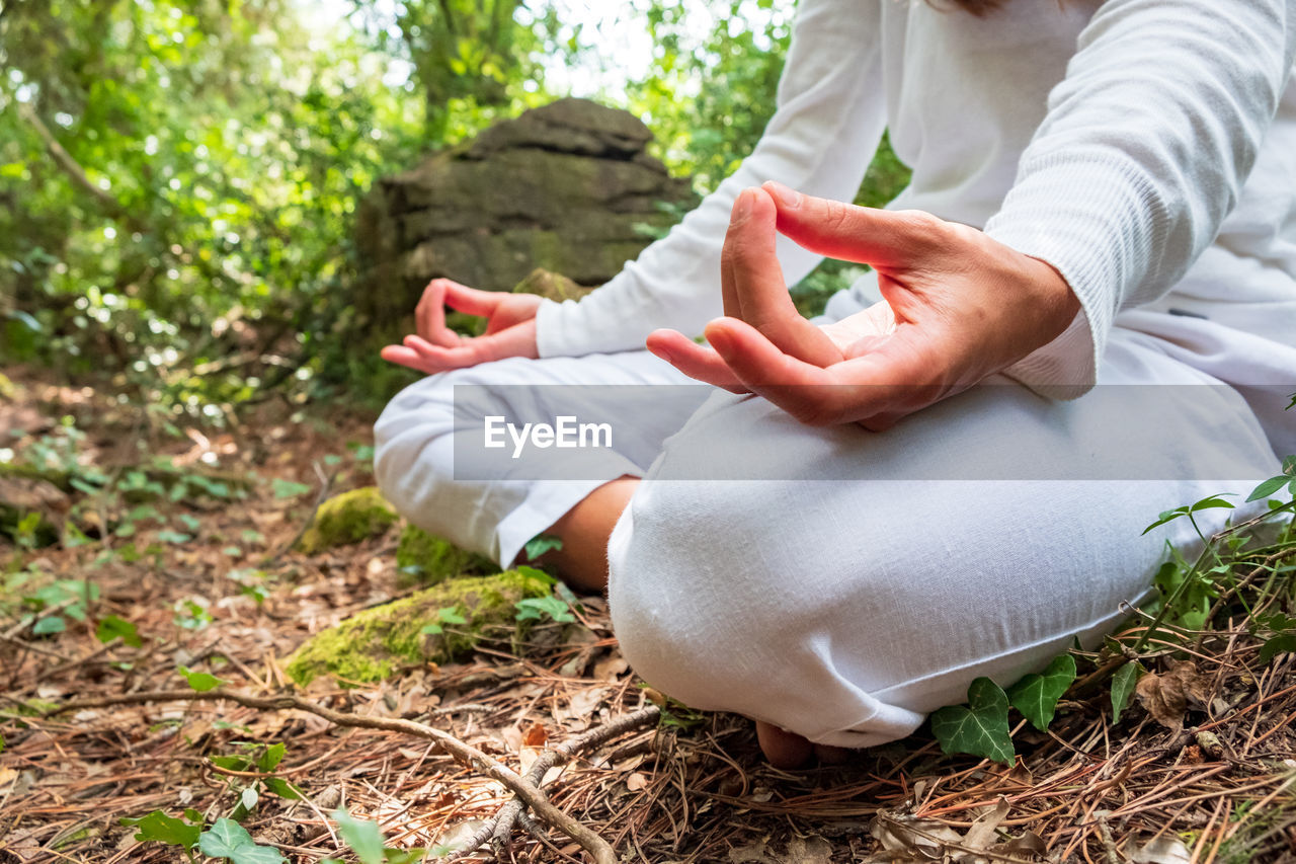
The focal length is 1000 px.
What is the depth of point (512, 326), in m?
1.07
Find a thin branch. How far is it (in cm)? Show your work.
Location: (542, 768)
Opposite edges: (452, 859), (656, 706)
Apparent size = sqrt((656 - 452)**2 + (859 - 706)**2) = 255 px
True size ~ 15.6 cm
Depth = focal length * true size / apparent size = 1000 * 15.6 / 255 = 61.2 cm
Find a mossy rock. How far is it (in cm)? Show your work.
Location: (407, 624)
Opposite edges: (288, 671), (550, 585)
Apparent size = sqrt((550 - 288)**2 + (671 - 585)**2) = 276 px
True size ~ 24.3 cm
Depth = focal length * true size / apparent size = 1000 * 24.3 / 276 = 88.0 cm
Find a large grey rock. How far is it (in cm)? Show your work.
Location: (516, 208)
Opposite edges: (360, 254), (661, 164)
Apparent size = sqrt((661 - 360)**2 + (254 - 164)**2) = 314 px
True size ~ 68.9 cm
Depth = focal length * true size / apparent size = 1000 * 68.9 / 314 = 219.4 cm
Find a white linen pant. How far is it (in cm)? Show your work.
Location: (841, 530)
Opposite edges: (394, 503), (1217, 523)
Apparent size = sqrt((1217 - 394)**2 + (523 - 503)**2) = 823 px
True size ~ 43.6 cm
Depth = focal length * true size / apparent size = 1000 * 43.6 / 823 = 53.0 cm
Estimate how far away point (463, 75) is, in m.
2.72
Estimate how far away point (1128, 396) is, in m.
0.62
